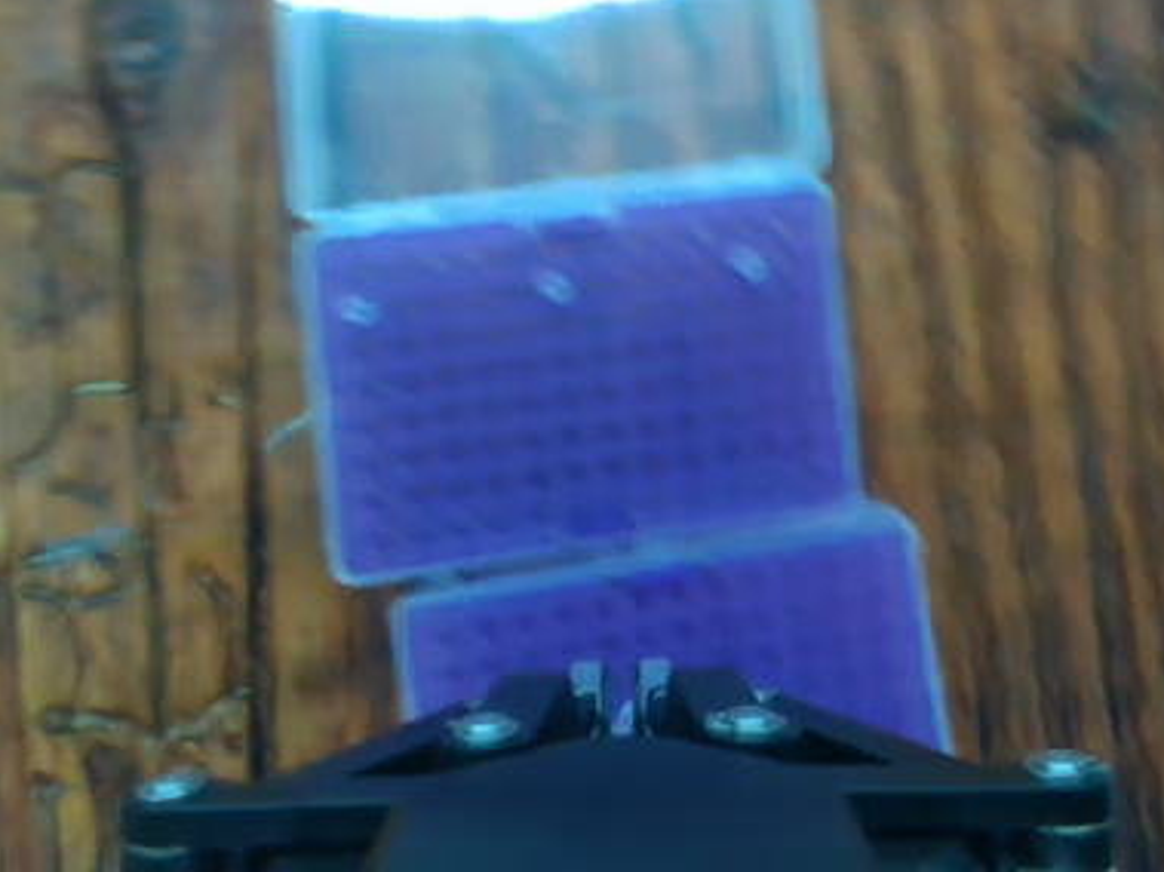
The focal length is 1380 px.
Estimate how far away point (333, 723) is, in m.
0.358
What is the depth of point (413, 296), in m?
0.313
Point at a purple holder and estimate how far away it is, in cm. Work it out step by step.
Pixel: (796, 606)
Endpoints: (414, 598), (929, 629)
Span in pixels = sqrt((929 - 414)^2 + (629 - 598)^2) = 516 px
Actual span ≈ 11.9 cm
Distance = focal length * actual span / span in pixels = 1380 * 11.9 / 516 = 31.8 cm
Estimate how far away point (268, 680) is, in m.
0.357
